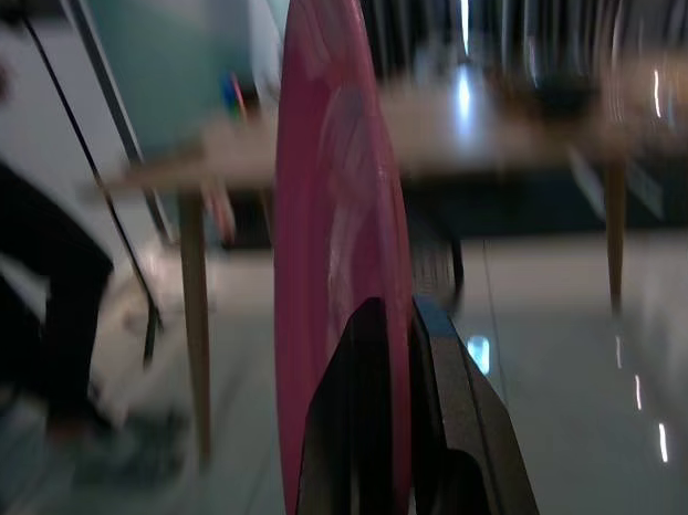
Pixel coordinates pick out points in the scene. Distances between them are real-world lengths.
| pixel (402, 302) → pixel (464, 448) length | 2.4 cm |
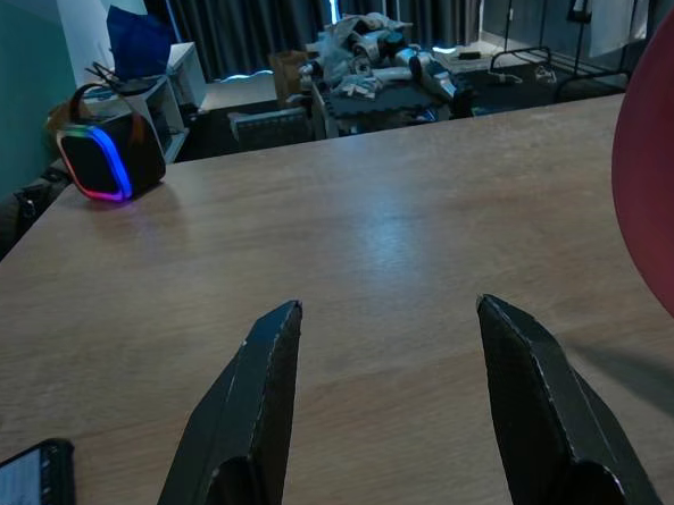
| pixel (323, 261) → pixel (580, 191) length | 24.6 cm |
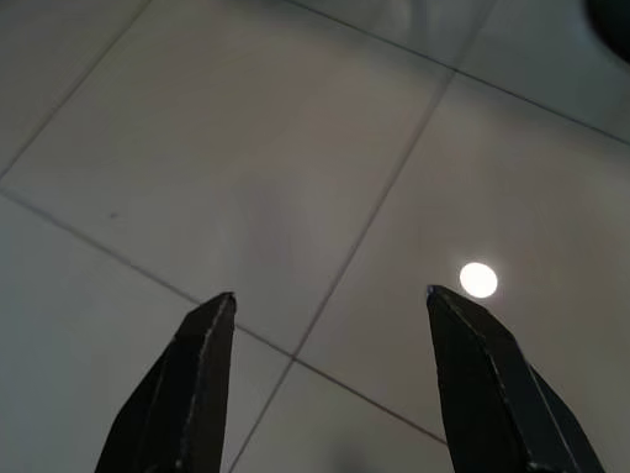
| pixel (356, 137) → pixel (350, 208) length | 12.3 cm |
